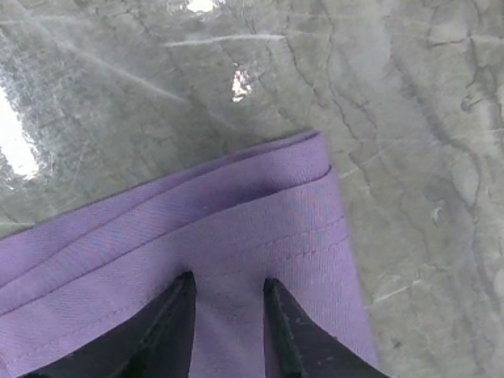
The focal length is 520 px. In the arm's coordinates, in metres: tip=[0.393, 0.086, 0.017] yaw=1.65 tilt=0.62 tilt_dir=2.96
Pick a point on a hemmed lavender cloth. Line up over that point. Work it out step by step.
Hemmed lavender cloth: at (242, 218)
Going straight down, the gripper lands at: (225, 284)
Gap right in the picture ≈ 0.005 m
Gap up in the picture ≈ 0.020 m
Picture right, in the arm's axes = (cos(yaw), sin(yaw)) = (cos(1.65), sin(1.65)) = (-0.079, 0.997)
Picture up, in the arm's axes = (-sin(yaw), cos(yaw)) = (-0.997, -0.079)
Move = gap right × picture right + gap up × picture up = 0.005 × (-0.079, 0.997) + 0.020 × (-0.997, -0.079) = (-0.020, 0.003) m
Goal = tip + move = (0.393, 0.086) + (-0.020, 0.003) = (0.373, 0.089) m
Distance to move = √((-0.020)² + 0.003²) = 0.02022 m
Already lined up (within 0.02 m)? 0.02022 ≥ 0.02, so no
